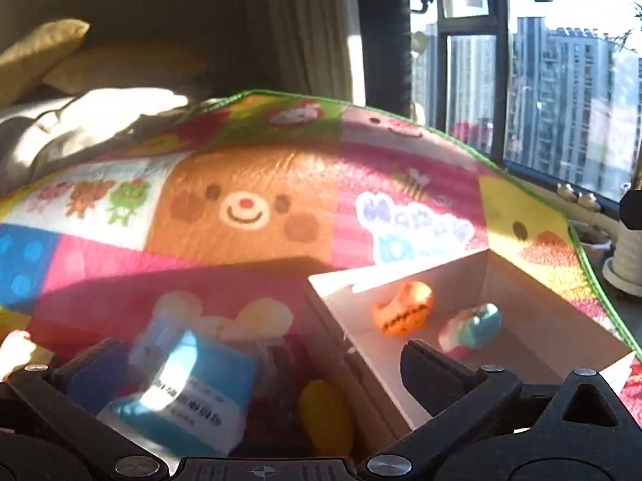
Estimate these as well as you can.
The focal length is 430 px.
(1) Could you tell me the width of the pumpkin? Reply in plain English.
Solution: 56 millimeters
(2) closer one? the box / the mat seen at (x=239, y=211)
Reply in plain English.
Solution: Looks like the box.
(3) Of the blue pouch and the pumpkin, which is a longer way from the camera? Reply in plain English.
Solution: That's the pumpkin.
